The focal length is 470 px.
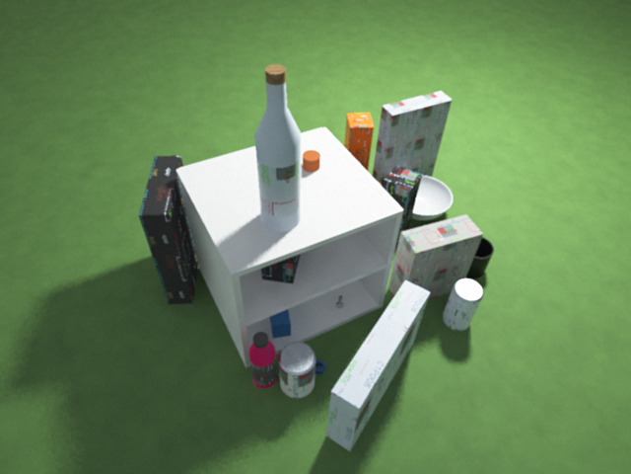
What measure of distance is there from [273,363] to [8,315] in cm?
66.7

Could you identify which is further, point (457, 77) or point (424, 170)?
point (457, 77)

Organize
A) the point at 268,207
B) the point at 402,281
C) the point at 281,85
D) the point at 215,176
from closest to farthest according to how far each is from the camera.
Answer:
the point at 281,85
the point at 268,207
the point at 215,176
the point at 402,281

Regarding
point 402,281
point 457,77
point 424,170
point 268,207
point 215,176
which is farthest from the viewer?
point 457,77

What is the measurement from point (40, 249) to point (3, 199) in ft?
0.875

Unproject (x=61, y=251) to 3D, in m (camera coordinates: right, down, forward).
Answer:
(-0.679, 0.038, 1.264)

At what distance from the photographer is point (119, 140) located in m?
1.613

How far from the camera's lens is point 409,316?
91.4 cm

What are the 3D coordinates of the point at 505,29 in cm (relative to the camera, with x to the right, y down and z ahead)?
(93.8, -102.6, 233.6)

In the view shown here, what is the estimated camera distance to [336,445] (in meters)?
0.934

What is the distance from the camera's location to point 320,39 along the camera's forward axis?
7.229 feet

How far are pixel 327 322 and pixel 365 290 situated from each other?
0.135 metres

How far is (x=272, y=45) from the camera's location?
2.141m

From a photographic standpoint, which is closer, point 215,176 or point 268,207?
point 268,207

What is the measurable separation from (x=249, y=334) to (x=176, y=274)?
0.216 meters

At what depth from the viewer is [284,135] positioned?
0.740m

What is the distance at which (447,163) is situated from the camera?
1574 mm

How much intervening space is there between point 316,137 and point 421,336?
0.524 meters

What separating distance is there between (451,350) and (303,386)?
14.31 inches

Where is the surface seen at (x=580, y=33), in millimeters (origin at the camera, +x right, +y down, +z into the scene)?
(1304, -1003, 2327)

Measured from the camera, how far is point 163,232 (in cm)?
97.5

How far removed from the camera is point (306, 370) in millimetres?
925
